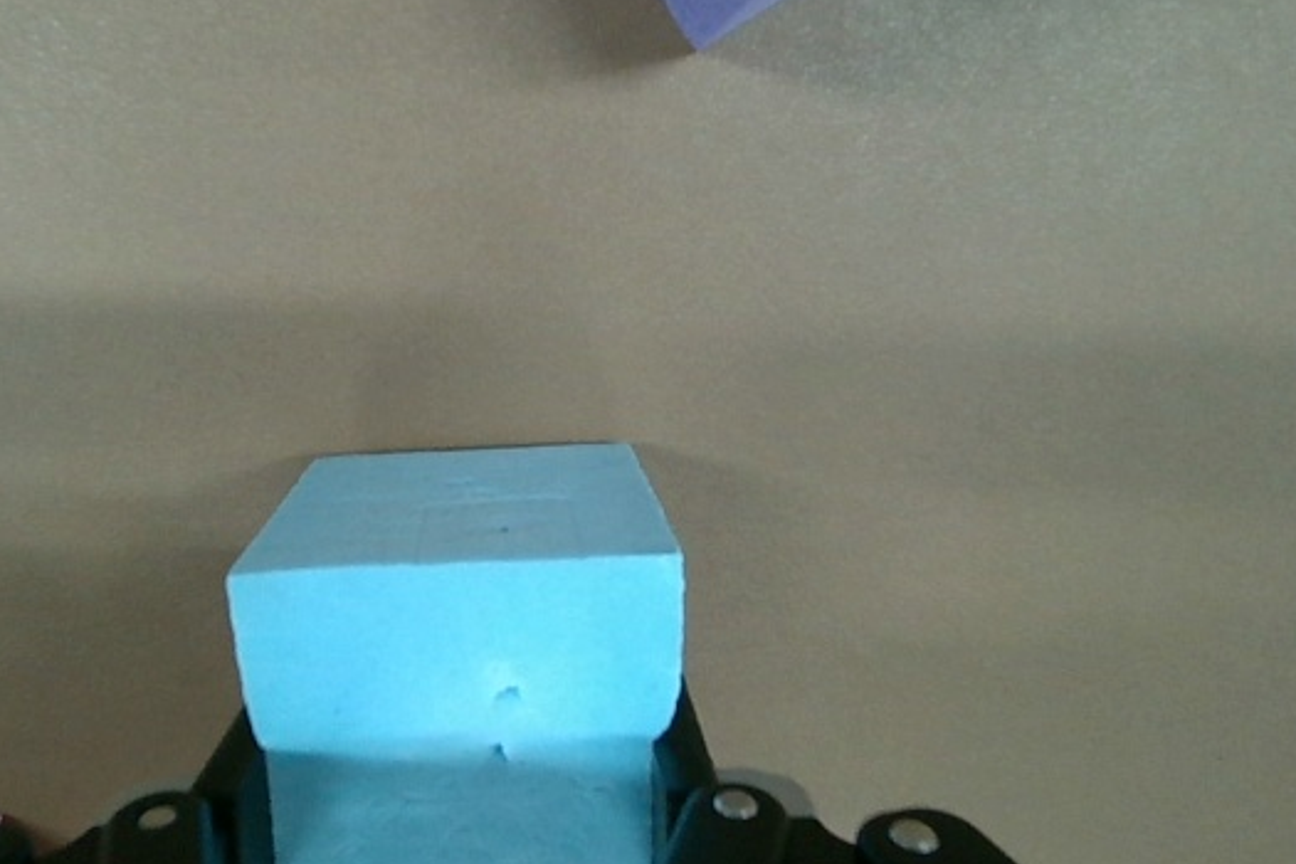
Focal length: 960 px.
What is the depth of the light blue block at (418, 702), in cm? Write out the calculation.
Actual size ≈ 5.6 cm
Endpoints: (248, 707), (678, 696)
Size in the image = √((678 - 248)² + (707 - 696)²) = 430 px
Distance = focal length × actual size / size in the image = 960 × 5.6 / 430 = 12.5 cm
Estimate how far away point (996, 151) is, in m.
0.180
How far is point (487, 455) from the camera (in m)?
0.179
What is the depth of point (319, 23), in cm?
17.3
